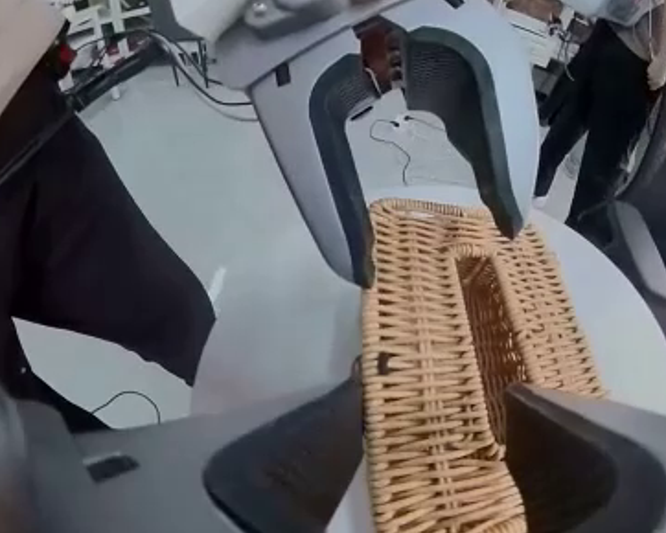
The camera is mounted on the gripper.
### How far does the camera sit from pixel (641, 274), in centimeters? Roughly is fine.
24 centimeters

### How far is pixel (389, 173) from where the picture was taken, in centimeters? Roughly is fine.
148 centimeters

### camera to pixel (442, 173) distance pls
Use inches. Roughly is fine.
58 inches

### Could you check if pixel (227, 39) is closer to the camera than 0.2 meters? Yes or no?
yes

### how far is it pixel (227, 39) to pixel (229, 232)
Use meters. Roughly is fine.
1.33 meters

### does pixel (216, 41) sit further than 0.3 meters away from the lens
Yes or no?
no

